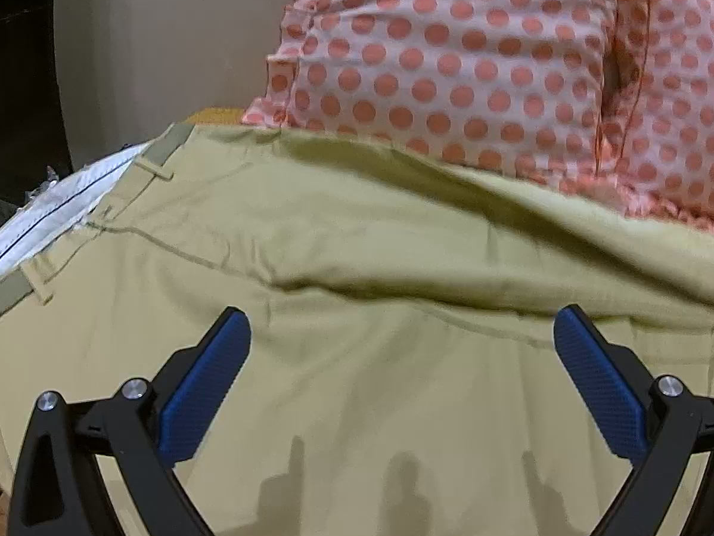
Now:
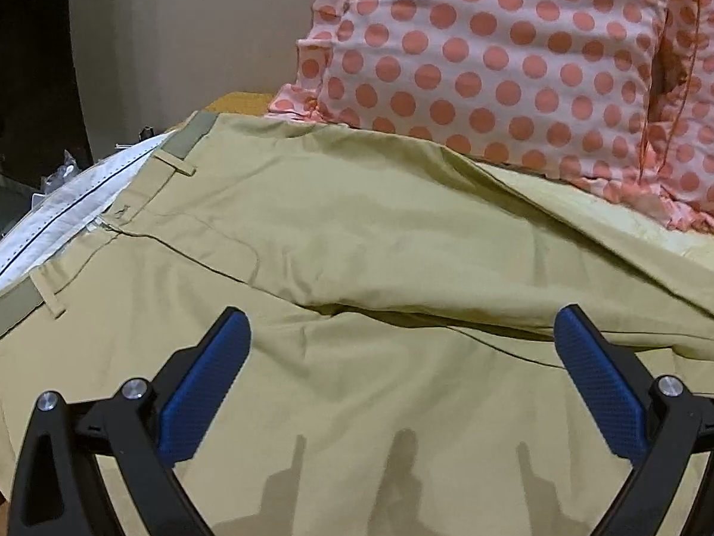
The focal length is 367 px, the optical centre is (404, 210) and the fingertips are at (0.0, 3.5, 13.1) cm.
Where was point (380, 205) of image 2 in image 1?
[342, 200]
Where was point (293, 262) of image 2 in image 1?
[261, 249]
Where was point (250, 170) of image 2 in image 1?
[223, 173]
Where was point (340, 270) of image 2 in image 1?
[303, 252]
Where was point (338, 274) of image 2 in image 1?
[300, 256]
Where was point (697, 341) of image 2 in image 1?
[660, 314]
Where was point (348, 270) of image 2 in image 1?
[310, 252]
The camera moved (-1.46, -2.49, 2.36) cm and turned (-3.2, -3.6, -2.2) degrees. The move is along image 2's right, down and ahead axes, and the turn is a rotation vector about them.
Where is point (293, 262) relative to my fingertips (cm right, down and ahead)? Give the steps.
In image 1: (261, 249)
Lens distortion: small
Without the rotation = (261, 249) rotated by (3.2, 3.6, 2.2) degrees = (287, 223)
Disparity in y = 223 - 262 = -39 px
Pixels from centre = 223 - 210 = 13 px
Depth = (focal length · move down - pixels from centre · move ahead) / disparity = (367 · (-2.49) - 13 · 2.36) / (-39) = (-913.83 - 30.68) / (-39) = -944.51 / (-39) = 24.2 cm
Right of the camera ≈ -7.6 cm
Down from the camera ≈ 3.5 cm
Offset = (right, down, depth) - fingertips = (-7.6, 3.5, 24.2) - (0.0, 3.5, 13.1) = (-7.6, 0.0, 11.1) cm
Would the fingertips close on that exact spot? no
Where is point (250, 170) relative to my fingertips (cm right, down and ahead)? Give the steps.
In image 1: (223, 173)
Lens distortion: noticeable, but triangulation still works here
Without the rotation = (223, 173) rotated by (3.2, 3.6, 2.2) degrees = (251, 147)
Disparity in y = 147 - 170 = -23 px
Pixels from centre = 147 - 210 = -63 px
Depth = (focal length · move down - pixels from centre · move ahead) / disparity = (367 · (-2.49) - (-63) · 2.36) / (-23) = (-913.83 - (-148.68)) / (-23) = -765.15 / (-23) = 33.3 cm
Right of the camera ≈ -15.0 cm
Down from the camera ≈ -4.0 cm
Offset = (right, down, depth) - fingertips = (-15.0, -4.0, 33.3) - (0.0, 3.5, 13.1) = (-15.0, -7.5, 20.2) cm
Would the fingertips close on that exact spot? no
